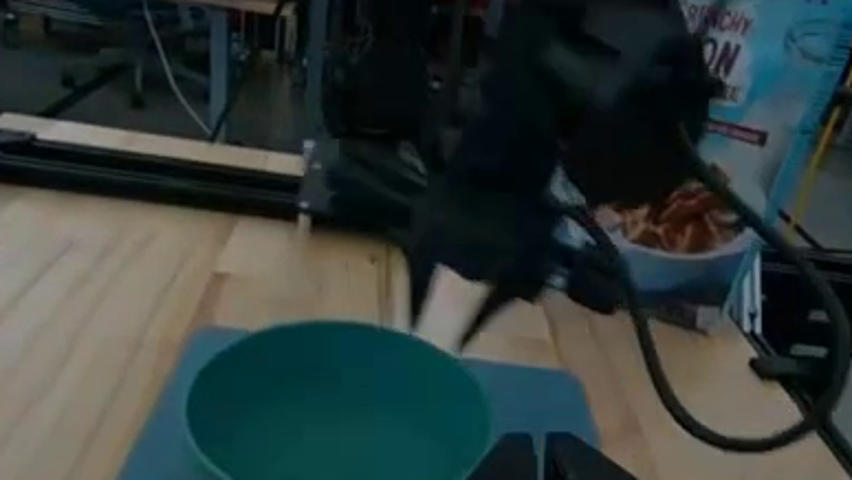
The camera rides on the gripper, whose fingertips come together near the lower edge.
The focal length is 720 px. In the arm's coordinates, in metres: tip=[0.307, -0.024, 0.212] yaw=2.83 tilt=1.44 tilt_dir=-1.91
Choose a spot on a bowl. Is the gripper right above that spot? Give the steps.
Bowl: at (335, 434)
Going straight down, the gripper lands: below the image
Error right in the image: about -0.064 m
Error up in the image: about 0.251 m
Image right, in the arm's axes = (cos(yaw), sin(yaw)) = (cos(2.83), sin(2.83)) = (-0.952, 0.307)
Image up, in the arm's axes = (-sin(yaw), cos(yaw)) = (-0.307, -0.952)
Move = error right * image right + error up * image up = -0.064 * (-0.952, 0.307) + 0.251 * (-0.307, -0.952) = (-0.016, -0.259) m
Target = tip + move = (0.307, -0.024) + (-0.016, -0.259) = (0.291, -0.283) m
Length of the move = sqrt((-0.016)^2 + (-0.259)^2) = 0.259 m
Lined up (within 0.02 m)? 0.259 >= 0.02, so no
